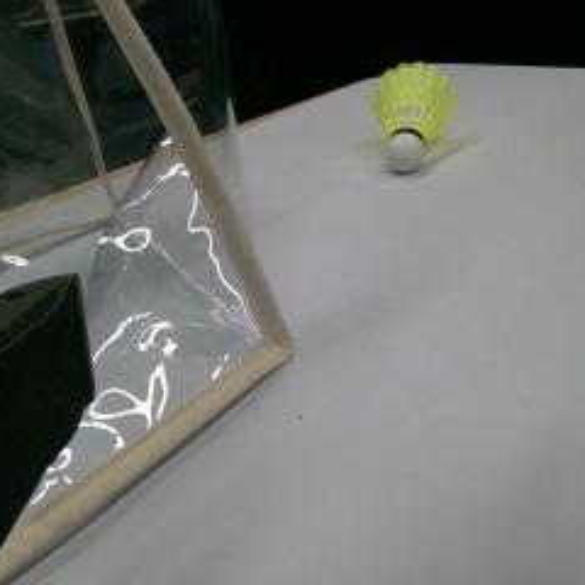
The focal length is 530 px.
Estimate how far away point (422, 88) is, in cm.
38.1
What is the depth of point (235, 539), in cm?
14.6
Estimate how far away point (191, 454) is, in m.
0.175
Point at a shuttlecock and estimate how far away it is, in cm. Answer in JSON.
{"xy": [413, 91], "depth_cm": 38.0}
